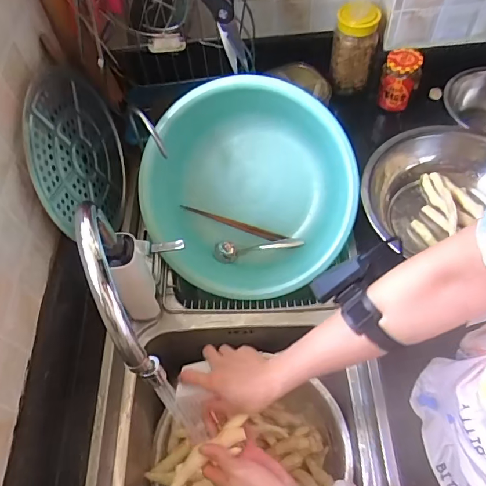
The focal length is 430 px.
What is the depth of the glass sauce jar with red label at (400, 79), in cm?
88.3
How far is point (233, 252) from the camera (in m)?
0.86
